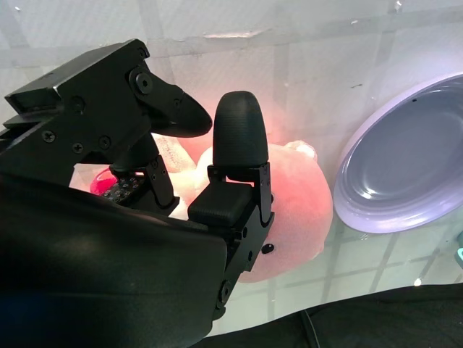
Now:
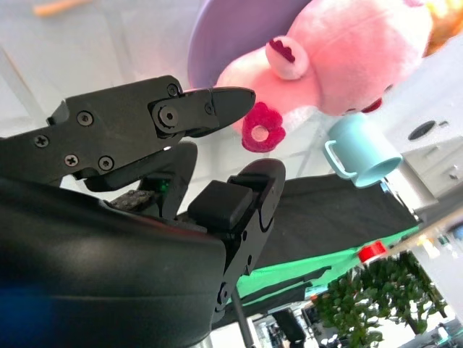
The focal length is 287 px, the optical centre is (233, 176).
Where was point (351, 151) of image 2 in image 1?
out of view
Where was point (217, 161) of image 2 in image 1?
[335, 263]
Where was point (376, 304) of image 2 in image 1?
out of view
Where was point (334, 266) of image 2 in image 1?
out of view
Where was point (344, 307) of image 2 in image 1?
out of view
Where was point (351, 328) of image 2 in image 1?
out of view
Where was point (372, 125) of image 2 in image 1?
out of view
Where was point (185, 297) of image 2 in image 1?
on the gripper
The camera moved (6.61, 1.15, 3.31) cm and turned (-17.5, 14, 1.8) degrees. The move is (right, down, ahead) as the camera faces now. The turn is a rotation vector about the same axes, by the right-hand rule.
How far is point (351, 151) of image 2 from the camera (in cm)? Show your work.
In image 1: out of view, so can't triangulate
Depth by eye ≈ 40.4 cm
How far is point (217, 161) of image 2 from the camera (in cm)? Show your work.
In image 1: (335, 263)
Lens distortion: small
Corrected for the turn = (335, 263) rotated by (17.5, -14, -1.8) degrees = (259, 168)
Disparity in x = 259 − 217 = 42 px
Pixels from centre = 259 − 233 = 26 px
Depth = (focal length × move right − pixels from centre × move ahead) / disparity = (287 × 6.61 − 26 × 3.31) / 42 = (1897.07 − 86.06) / 42 = 1811.01 / 42 = 43.1 cm
